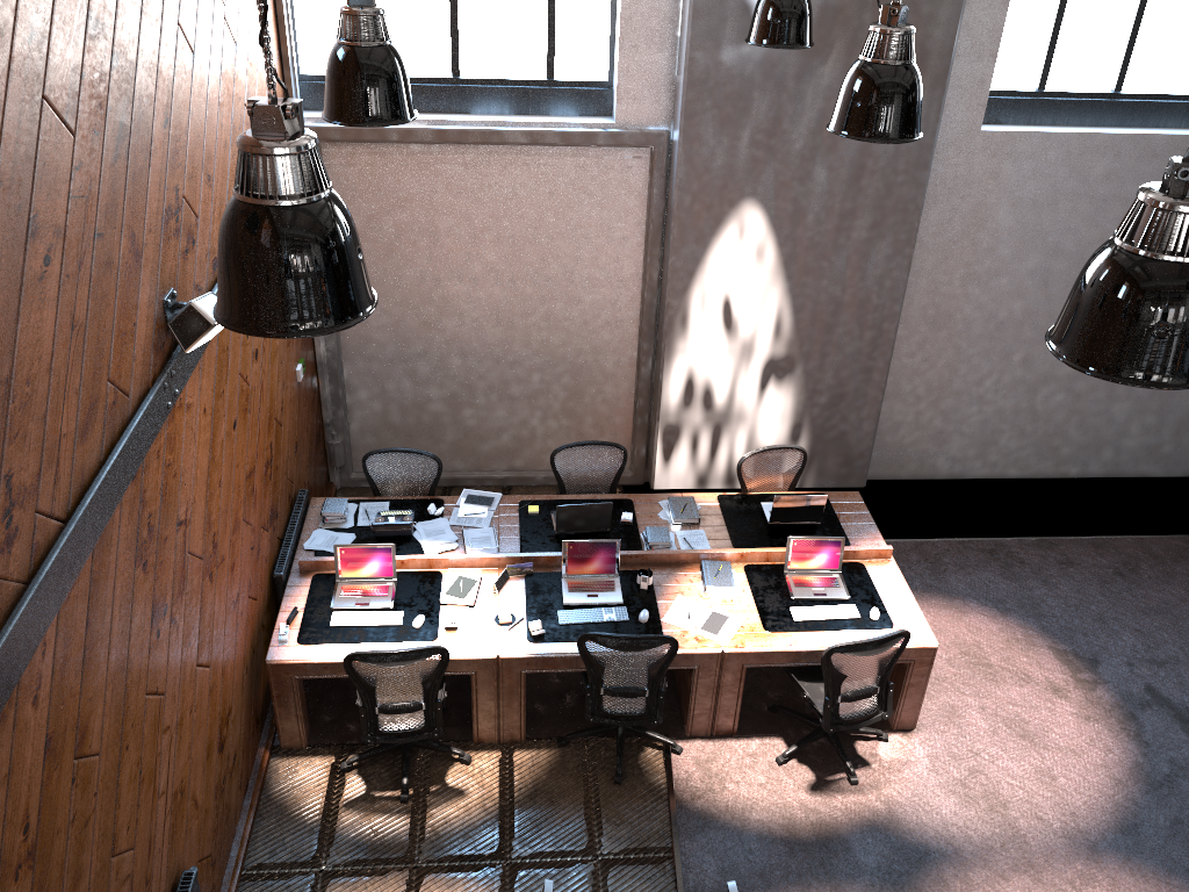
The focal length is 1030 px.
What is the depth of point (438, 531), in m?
7.207
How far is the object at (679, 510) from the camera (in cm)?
755.9
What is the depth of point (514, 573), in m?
6.753
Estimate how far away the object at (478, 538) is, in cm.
714.4
